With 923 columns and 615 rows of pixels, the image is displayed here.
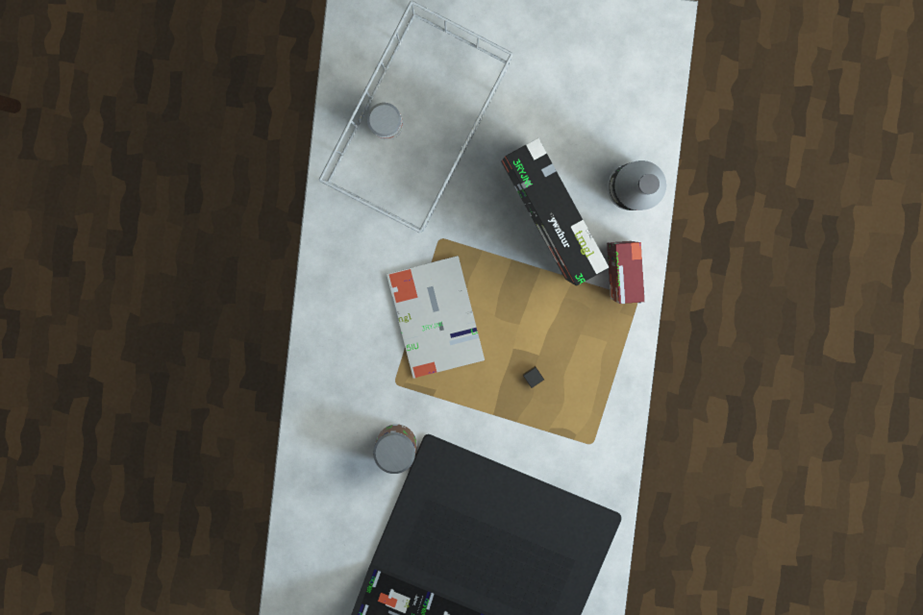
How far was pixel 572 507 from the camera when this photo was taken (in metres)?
3.021

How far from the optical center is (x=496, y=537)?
302.2 cm

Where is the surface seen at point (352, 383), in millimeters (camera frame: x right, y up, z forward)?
(-178, -125, 3022)

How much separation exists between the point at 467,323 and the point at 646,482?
2.834 feet

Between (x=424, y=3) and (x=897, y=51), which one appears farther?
(x=897, y=51)

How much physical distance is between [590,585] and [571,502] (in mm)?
141

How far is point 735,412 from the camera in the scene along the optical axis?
12.176 feet

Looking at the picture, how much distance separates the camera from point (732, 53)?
12.060 ft

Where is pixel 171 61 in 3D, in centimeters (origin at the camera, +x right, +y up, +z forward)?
(-57.6, 48.8, 367.5)

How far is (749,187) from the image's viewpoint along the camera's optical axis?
3.689m

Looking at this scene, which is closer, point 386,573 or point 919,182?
point 386,573

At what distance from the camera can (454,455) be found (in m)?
3.016

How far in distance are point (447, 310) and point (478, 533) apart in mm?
368

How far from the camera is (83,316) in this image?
12.137 ft

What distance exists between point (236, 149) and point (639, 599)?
1.213m

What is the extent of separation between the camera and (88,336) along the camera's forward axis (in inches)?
145.73

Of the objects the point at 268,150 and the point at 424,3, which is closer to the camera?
the point at 424,3
